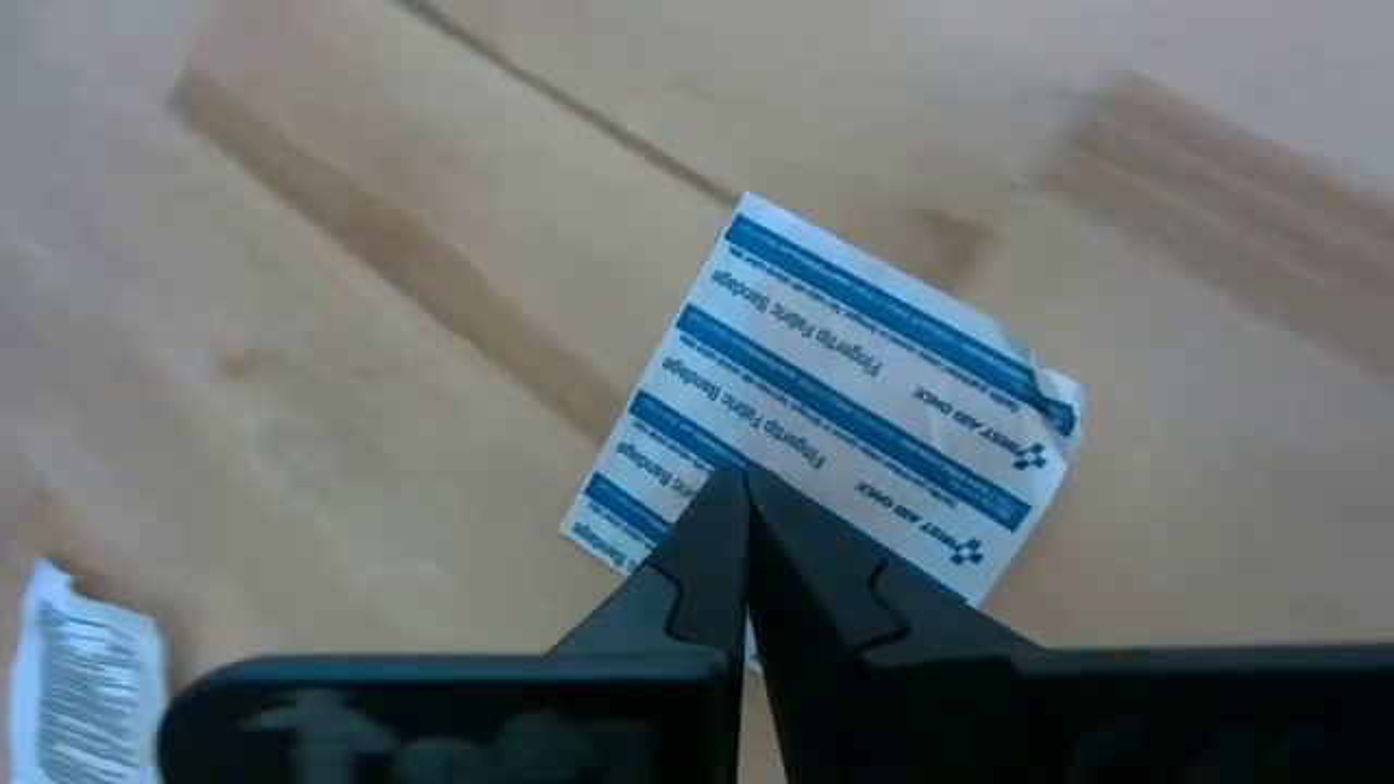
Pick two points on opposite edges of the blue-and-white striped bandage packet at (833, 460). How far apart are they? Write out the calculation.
Actual size ≈ 5.3 cm
Opposite edges: (648, 361), (1013, 556)
Size in the image = sqrt((1013 - 648)^2 + (556 - 361)^2) = 414 px
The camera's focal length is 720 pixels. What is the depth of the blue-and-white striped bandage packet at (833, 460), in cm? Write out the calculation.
Depth = focal length * actual size / size in the image = 720 * 5.3 / 414 = 9.2 cm
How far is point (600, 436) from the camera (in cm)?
10.1
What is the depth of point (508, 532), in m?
0.105
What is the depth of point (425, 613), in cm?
10.9
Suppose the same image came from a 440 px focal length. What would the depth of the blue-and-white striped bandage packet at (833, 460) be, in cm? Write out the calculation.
Depth = focal length * actual size / size in the image = 440 * 5.3 / 414 = 5.6 cm
